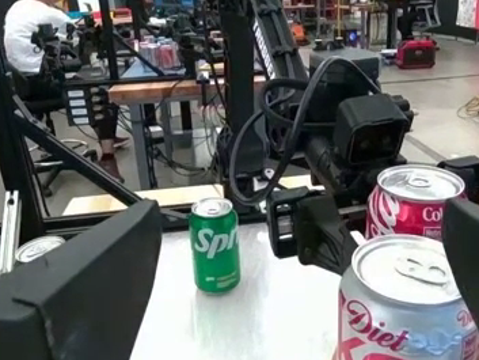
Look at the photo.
To fit around the green can, the fingers should spread 6 cm.
In real life, the green can is about 13 cm long.
